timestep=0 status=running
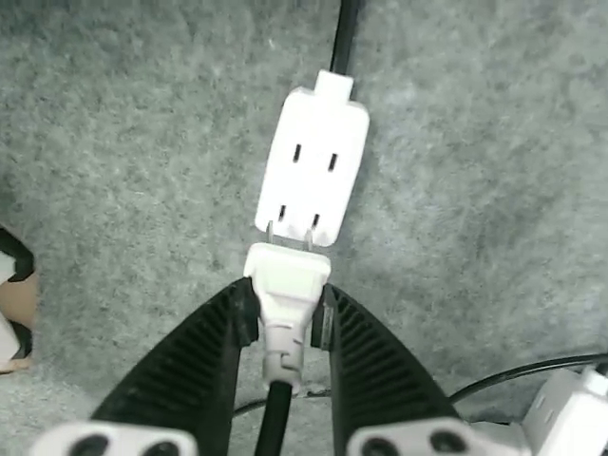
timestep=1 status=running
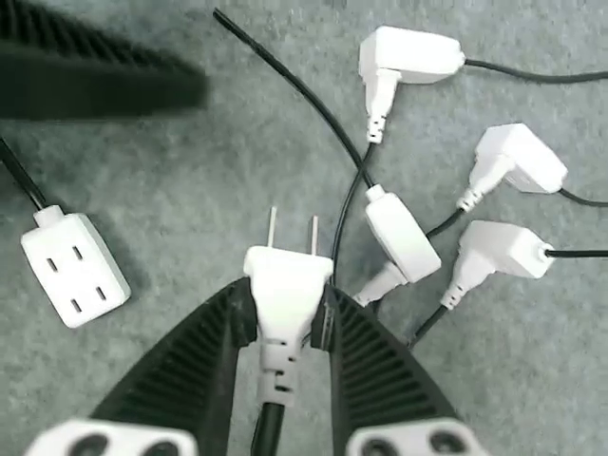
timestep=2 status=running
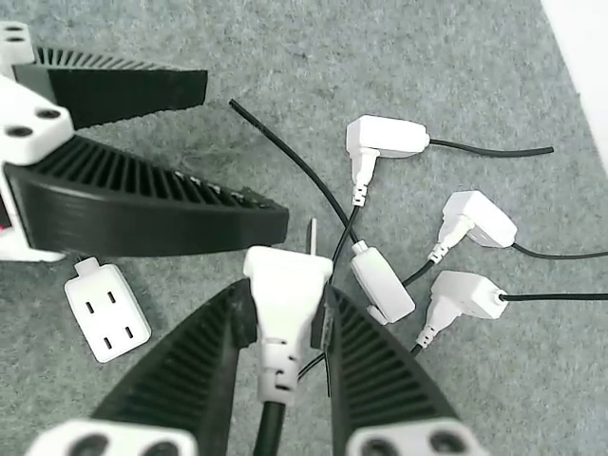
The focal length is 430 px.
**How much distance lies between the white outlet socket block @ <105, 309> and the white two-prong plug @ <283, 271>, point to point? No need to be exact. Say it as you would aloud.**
sixteen centimetres

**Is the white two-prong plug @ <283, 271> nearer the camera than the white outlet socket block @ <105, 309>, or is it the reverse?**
the white two-prong plug

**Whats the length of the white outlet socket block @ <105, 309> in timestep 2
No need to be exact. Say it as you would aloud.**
six centimetres

